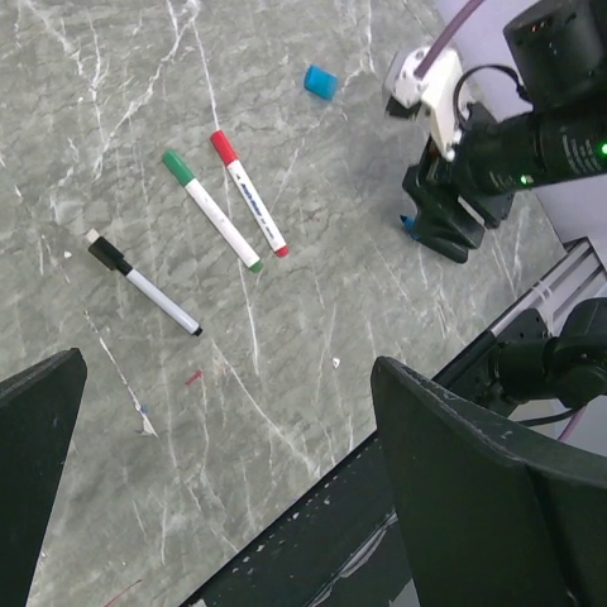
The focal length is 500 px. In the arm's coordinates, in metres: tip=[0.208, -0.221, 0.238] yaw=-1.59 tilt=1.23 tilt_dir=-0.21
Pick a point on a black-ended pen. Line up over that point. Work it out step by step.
Black-ended pen: pixel (110, 256)
Spot straight below the gripper: (86, 416)
Gap right in the image ≈ 0.003 m
Gap up in the image ≈ 0.114 m
Image right, in the arm's axes = (cos(yaw), sin(yaw)) = (cos(-1.59), sin(-1.59)) = (-0.019, -1.000)
Image up, in the arm's axes = (-sin(yaw), cos(yaw)) = (1.000, -0.019)
Move = gap right * image right + gap up * image up = 0.003 * (-0.019, -1.000) + 0.114 * (1.000, -0.019) = (0.114, -0.005) m
Target = tip + move = (0.208, -0.221) + (0.114, -0.005) = (0.322, -0.226) m
Distance to move = sqrt(0.114^2 + (-0.005)^2) = 0.114 m
Already lined up (within 0.02 m)? 0.114 >= 0.02, so no
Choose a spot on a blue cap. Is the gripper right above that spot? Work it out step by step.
Blue cap: pixel (320, 82)
Spot straight below the gripper: (86, 416)
Gap right in the image ≈ 0.190 m
Gap up in the image ≈ 0.340 m
Image right, in the arm's axes = (cos(yaw), sin(yaw)) = (cos(-1.59), sin(-1.59)) = (-0.019, -1.000)
Image up, in the arm's axes = (-sin(yaw), cos(yaw)) = (1.000, -0.019)
Move = gap right * image right + gap up * image up = 0.190 * (-0.019, -1.000) + 0.340 * (1.000, -0.019) = (0.336, -0.196) m
Target = tip + move = (0.208, -0.221) + (0.336, -0.196) = (0.544, -0.417) m
Distance to move = sqrt(0.336^2 + (-0.196)^2) = 0.389 m
Lined up (within 0.02 m)? 0.389 >= 0.02, so no
